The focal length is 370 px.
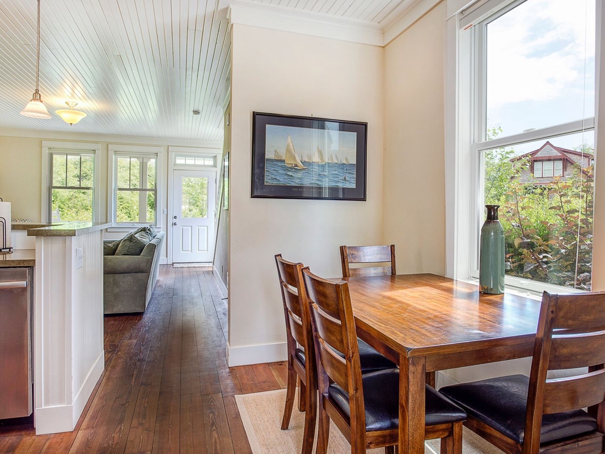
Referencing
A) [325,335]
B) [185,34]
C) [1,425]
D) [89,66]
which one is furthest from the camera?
[89,66]

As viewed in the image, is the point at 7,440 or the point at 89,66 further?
the point at 89,66

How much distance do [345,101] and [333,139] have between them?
1.12 ft

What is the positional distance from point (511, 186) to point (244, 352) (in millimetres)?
2114

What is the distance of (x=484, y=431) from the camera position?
1.21 metres

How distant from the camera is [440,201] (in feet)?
7.92

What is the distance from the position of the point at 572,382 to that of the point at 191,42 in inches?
140

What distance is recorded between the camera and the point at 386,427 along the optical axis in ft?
3.89

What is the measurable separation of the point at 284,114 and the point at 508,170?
5.34ft

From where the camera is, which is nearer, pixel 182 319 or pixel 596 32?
pixel 596 32

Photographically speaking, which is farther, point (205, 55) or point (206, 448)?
point (205, 55)

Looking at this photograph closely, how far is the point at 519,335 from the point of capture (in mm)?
1125

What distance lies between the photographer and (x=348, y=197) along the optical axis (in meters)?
3.07

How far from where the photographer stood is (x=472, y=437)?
1.86 m

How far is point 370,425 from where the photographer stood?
1178 millimetres

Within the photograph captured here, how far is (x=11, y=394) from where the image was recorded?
190 cm

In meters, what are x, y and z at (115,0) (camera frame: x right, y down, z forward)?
(-1.35, -1.63, 2.72)

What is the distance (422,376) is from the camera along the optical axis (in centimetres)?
104

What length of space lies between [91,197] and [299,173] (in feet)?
19.9

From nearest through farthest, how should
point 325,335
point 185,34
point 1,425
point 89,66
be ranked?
point 325,335 → point 1,425 → point 185,34 → point 89,66

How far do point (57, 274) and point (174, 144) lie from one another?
632 cm

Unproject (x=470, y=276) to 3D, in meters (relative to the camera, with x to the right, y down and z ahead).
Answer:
(1.04, 0.31, 2.30)

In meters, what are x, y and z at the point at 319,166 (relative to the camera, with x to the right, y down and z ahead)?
(0.14, -0.48, 2.98)
